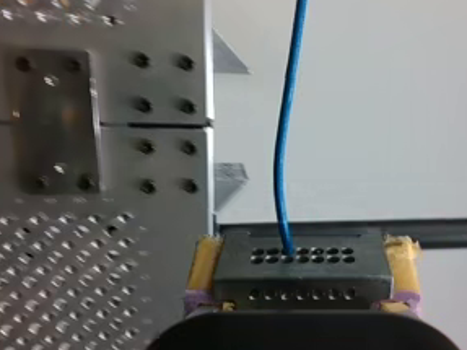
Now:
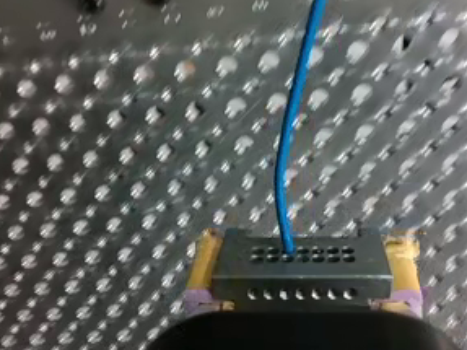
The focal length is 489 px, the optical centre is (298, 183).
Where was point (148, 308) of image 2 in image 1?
out of view
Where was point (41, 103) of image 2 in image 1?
out of view
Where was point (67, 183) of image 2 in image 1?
out of view
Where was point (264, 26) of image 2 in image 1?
out of view
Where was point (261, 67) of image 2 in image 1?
out of view
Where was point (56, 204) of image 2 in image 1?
out of view
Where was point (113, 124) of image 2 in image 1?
out of view
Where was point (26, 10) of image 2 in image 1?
out of view
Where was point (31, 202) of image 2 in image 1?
out of view
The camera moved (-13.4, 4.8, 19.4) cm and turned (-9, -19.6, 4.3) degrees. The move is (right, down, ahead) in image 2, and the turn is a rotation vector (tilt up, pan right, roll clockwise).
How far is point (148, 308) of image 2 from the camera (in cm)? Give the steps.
Match in image 1: out of view, so can't triangulate
Depth by eye ≈ 29.5 cm
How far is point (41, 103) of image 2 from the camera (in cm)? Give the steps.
Match in image 1: out of view, so can't triangulate
Depth by eye ≈ 24.0 cm
